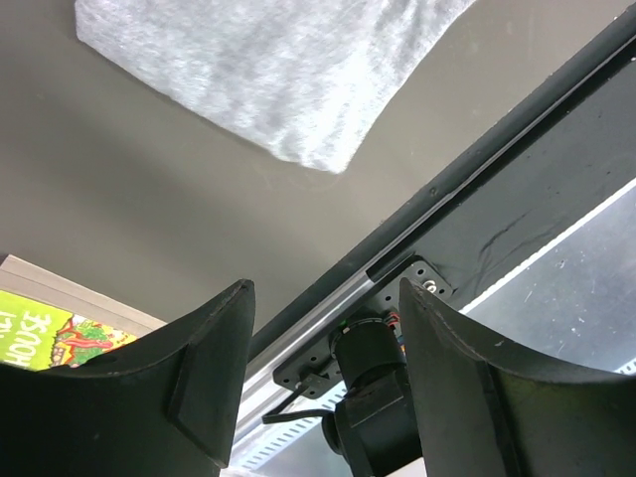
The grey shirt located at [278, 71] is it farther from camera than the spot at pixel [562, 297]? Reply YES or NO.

NO

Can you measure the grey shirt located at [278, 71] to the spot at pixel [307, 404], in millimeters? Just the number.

361

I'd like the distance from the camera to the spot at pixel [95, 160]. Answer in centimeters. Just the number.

25.1

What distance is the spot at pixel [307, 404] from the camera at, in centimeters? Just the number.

44.8

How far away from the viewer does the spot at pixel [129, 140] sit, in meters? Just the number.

0.250

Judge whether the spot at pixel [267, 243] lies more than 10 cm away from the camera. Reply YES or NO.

YES

